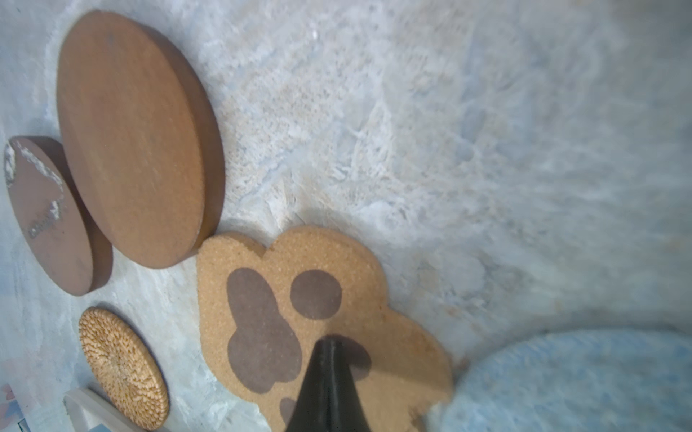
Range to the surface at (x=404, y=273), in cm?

Looks like 8.4 centimetres.

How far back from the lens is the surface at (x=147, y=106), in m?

That's 0.102 metres.

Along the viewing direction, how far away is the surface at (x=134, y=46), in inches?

About 3.8 inches from the camera.

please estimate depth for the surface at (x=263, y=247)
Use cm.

I'd say 10.7 centimetres.

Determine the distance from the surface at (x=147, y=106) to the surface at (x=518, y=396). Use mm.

I'd say 165 millimetres.

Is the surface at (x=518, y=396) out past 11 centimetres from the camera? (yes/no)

no

